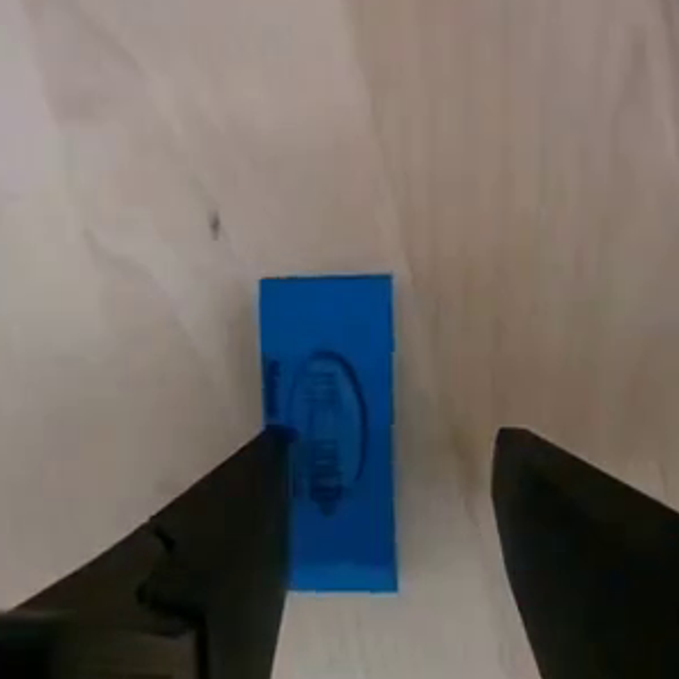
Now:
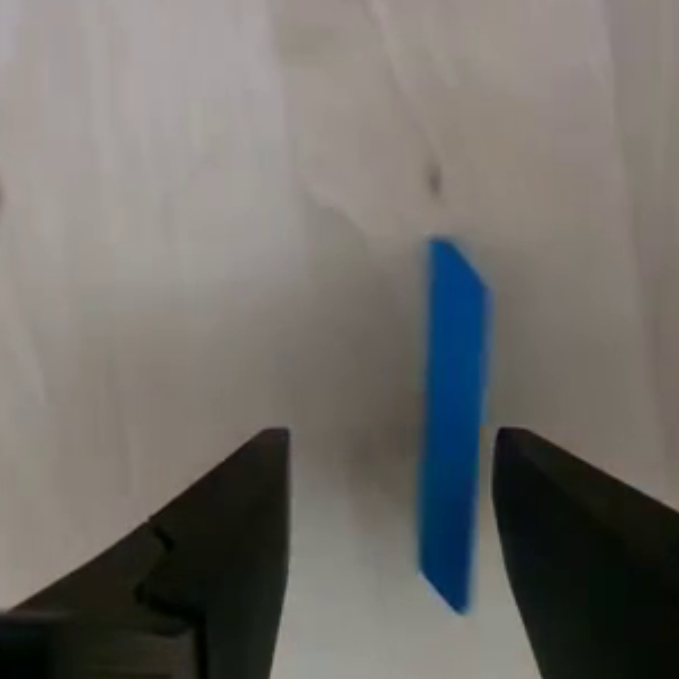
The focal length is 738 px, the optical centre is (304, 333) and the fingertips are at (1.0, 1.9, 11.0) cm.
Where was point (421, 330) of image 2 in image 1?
[226, 367]
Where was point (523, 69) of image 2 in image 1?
[289, 114]
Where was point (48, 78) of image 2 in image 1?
out of view
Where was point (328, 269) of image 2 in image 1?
[124, 316]
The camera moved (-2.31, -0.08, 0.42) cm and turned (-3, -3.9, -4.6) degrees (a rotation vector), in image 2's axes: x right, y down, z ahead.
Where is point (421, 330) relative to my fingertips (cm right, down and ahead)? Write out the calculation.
Match in image 1: (226, 367)
Lens distortion: small
Corrected for the turn = (226, 367) rotated by (3, 3.9, 4.6) degrees = (276, 324)
Parallax in x = 276 - 421 = -145 px
Pixels from centre = 276 - 304 = -28 px
Depth = (focal length * move right - pixels from centre * move ahead) / parallax = (738 * (-2.31) - (-28) * 0.42) / (-145) = (-1704.78 - (-11.76)) / (-145) = -1693.02 / (-145) = 11.7 cm
Right of the camera = (x - centre x) * depth / focal length = (421 - 304) * 11.7 / 738 = 1.9 cm
Down from the camera = (y - centre y) * depth / focal length = (330 - 333) * 11.7 / 738 = 0.0 cm
Offset = (right, down, depth) - fingertips = (1.9, 0.0, 11.7) - (1.0, 1.9, 11.0) = (0.9, -1.9, 0.7) cm
Would closing now pinch that exact spot? maybe
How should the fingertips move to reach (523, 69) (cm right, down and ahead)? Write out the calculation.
Match in image 1: (289, 114)
Lens distortion: small
Corrected for the turn = (289, 114) rotated by (3, 3.9, 4.6) degrees = (359, 72)
Parallax in x = 359 - 523 = -164 px
Pixels from centre = 359 - 304 = 55 px
Depth = (focal length * move right - pixels from centre * move ahead) / parallax = (738 * (-2.31) - 55 * 0.42) / (-164) = (-1704.78 - 23.1) / (-164) = -1727.88 / (-164) = 10.5 cm
Right of the camera = (x - centre x) * depth / focal length = (523 - 304) * 10.5 / 738 = 3.1 cm
Down from the camera = (y - centre y) * depth / focal length = (69 - 333) * 10.5 / 738 = -3.8 cm
Offset = (right, down, depth) - fingertips = (3.1, -3.8, 10.5) - (1.0, 1.9, 11.0) = (2.1, -5.7, -0.5) cm
Would closing now pinch that exact spot? no
